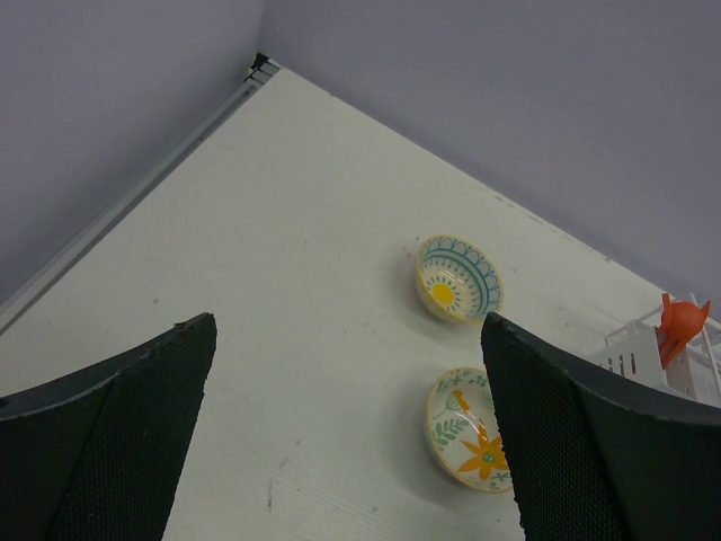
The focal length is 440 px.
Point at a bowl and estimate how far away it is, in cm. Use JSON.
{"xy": [462, 425], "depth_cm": 47.2}
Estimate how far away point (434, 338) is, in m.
0.53
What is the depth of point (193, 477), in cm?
35.8
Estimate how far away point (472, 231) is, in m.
0.67
